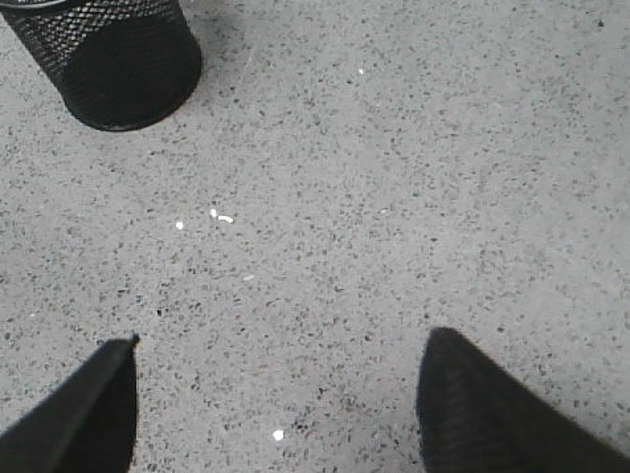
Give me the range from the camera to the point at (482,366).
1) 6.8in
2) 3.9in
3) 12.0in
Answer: 2)
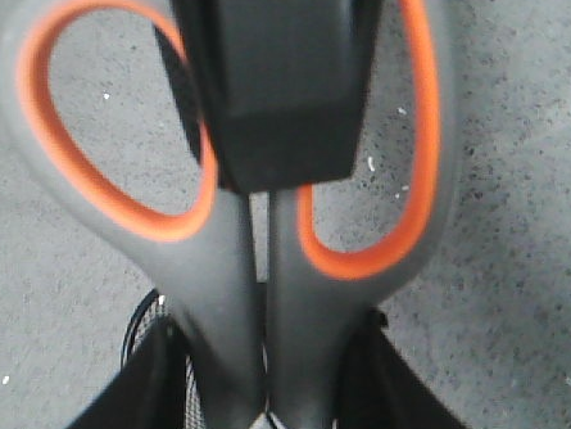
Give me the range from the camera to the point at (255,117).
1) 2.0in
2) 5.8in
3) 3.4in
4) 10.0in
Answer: 3)
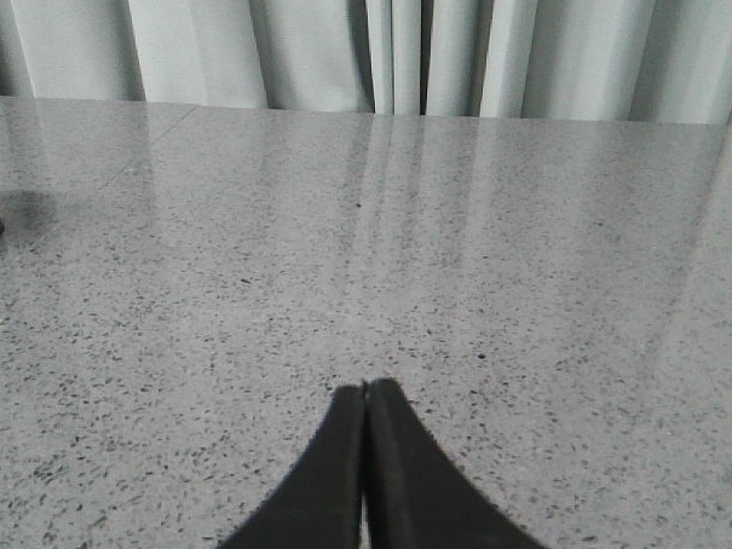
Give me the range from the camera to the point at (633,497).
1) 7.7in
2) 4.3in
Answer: 1)
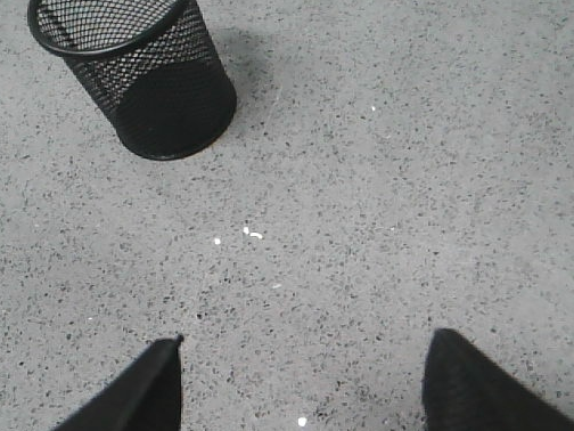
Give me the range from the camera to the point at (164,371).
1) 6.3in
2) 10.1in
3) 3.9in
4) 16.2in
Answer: 3)
